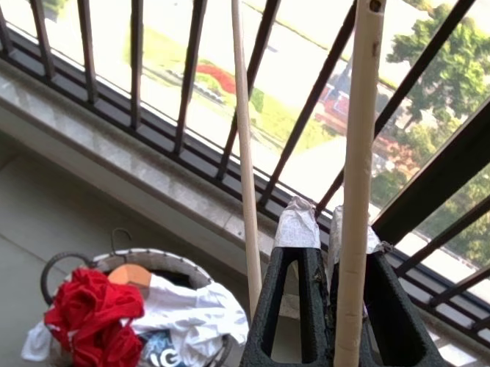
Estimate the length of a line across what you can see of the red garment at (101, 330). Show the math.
Physical size ~ 18.9 cm
Opposite edges: (49, 310), (143, 347)
Apparent size = sqrt((143 - 49)**2 + (347 - 310)**2) = 101 px
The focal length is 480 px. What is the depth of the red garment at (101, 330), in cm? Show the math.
Distance = focal length * physical size / apparent size = 480 * 18.9 / 101 = 89.8 cm
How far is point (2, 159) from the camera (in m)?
1.408
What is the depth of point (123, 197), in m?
1.339
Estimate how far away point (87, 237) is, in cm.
137.8
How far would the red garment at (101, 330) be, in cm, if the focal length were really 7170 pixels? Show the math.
Distance = focal length * physical size / apparent size = 7170 * 18.9 / 101 = 1341.7 cm
